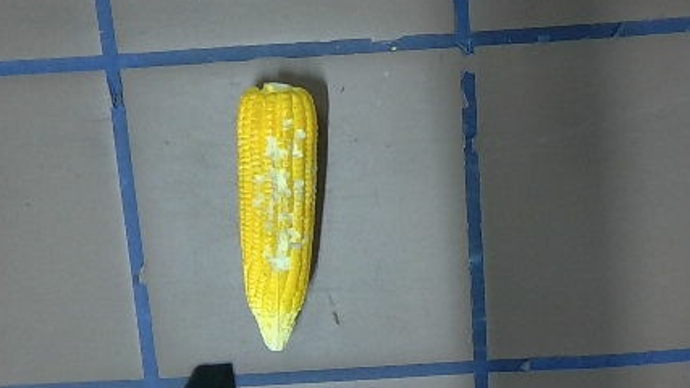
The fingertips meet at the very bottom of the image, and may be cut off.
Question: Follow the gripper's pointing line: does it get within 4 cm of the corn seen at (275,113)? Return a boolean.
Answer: False

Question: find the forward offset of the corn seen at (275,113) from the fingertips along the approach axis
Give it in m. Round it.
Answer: 0.31 m along the approach axis.

